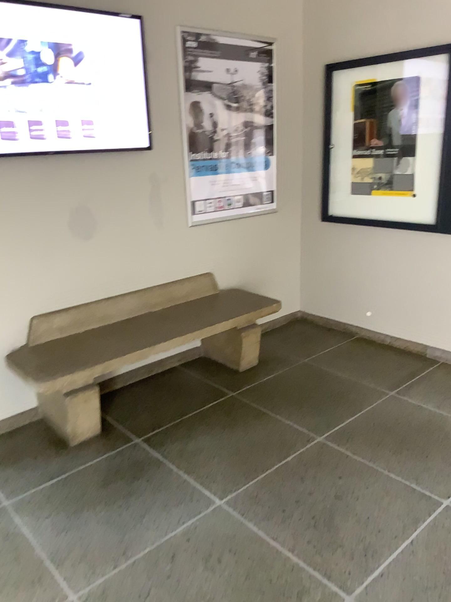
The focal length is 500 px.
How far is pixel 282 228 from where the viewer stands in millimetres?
4047

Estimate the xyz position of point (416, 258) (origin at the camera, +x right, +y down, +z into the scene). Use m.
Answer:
(1.33, -0.25, 3.49)

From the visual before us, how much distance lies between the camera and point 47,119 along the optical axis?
104 inches

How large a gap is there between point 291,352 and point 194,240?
1.08 metres

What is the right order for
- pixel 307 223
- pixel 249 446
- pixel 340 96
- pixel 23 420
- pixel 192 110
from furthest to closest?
pixel 307 223, pixel 340 96, pixel 192 110, pixel 23 420, pixel 249 446

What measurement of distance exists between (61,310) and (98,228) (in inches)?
21.2

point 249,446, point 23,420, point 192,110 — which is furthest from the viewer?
point 192,110

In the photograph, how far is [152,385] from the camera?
10.5 ft

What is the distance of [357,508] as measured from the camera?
6.91 ft

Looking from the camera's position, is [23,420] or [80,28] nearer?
[80,28]

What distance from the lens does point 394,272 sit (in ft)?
11.9

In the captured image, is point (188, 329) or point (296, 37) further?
point (296, 37)

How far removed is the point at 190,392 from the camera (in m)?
3.12

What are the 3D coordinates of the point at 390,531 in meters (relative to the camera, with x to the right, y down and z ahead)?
(0.65, 0.93, 1.97)

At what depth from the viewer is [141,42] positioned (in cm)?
289

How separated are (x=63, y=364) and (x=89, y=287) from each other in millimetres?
626

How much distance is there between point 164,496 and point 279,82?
9.73ft

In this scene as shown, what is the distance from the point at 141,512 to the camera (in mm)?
2137

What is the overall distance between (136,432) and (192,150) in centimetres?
184

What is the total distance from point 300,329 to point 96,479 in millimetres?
2219

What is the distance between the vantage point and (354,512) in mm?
2080

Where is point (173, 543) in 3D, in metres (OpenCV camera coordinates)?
(-0.20, 0.98, 1.97)

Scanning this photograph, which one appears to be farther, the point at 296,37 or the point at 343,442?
the point at 296,37
